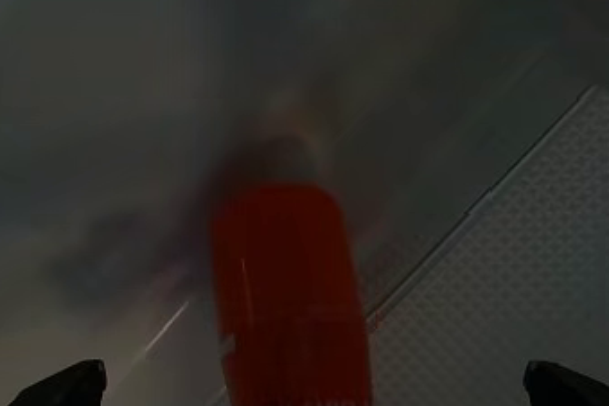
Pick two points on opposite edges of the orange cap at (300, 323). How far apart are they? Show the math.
Real size: about 2.7 cm
Opposite edges: (219, 331), (362, 317)
Size in the image = sqrt((362 - 219)^2 + (331 - 317)^2) = 144 px
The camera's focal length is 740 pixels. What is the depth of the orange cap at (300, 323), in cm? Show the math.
Depth = focal length * real size / size in the image = 740 * 2.7 / 144 = 13.9 cm
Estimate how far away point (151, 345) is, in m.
0.162
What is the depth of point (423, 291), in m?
0.171
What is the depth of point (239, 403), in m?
0.137
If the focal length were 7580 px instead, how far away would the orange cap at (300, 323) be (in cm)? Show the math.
Depth = focal length * real size / size in the image = 7580 * 2.7 / 144 = 142.1 cm
